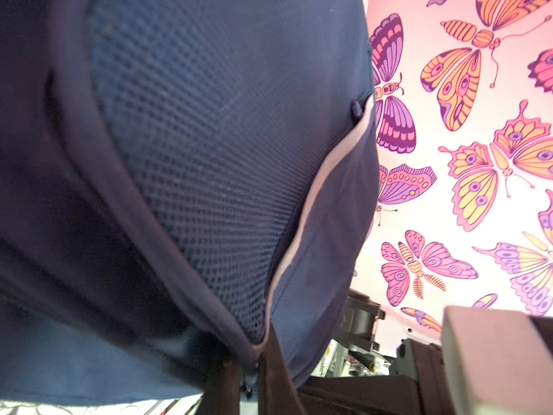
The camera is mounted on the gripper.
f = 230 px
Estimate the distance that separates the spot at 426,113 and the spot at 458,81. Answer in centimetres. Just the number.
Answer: 8.2
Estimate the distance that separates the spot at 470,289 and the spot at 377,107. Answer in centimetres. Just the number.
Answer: 48.7
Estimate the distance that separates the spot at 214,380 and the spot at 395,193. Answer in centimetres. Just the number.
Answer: 70.8
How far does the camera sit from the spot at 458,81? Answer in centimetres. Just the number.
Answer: 59.0
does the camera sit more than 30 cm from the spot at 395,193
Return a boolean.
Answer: true
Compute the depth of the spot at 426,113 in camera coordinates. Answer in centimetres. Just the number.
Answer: 62.6
